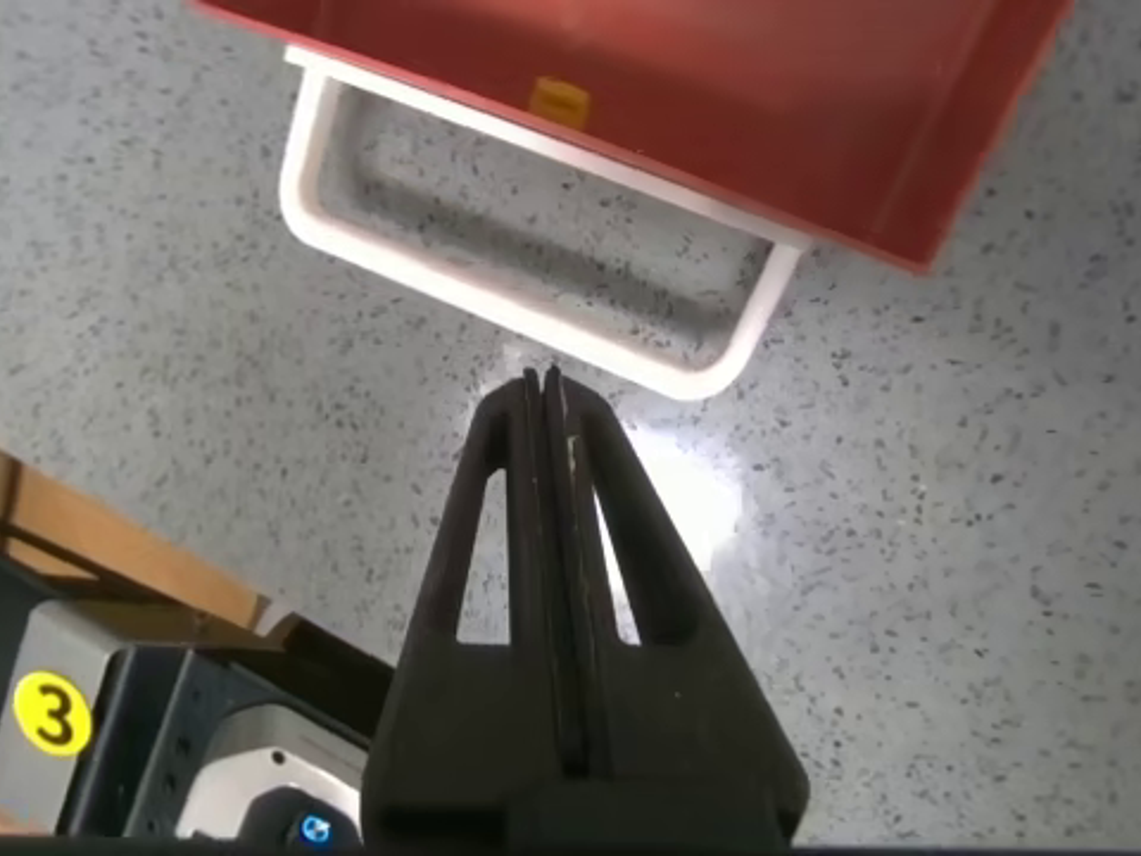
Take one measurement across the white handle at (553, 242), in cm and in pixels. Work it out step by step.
Physical size ~ 14.9 cm
Opposite edges: (289, 138), (764, 326)
Size in the image = sqrt((764 - 289)**2 + (326 - 138)**2) = 511 px
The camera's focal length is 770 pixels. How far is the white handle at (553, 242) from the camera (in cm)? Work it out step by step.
Depth = focal length * physical size / size in the image = 770 * 14.9 / 511 = 22.5 cm
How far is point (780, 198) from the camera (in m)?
0.230
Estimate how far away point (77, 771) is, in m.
0.418
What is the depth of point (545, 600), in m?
0.081
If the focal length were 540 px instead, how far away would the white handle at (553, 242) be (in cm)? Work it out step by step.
Depth = focal length * physical size / size in the image = 540 * 14.9 / 511 = 15.7 cm
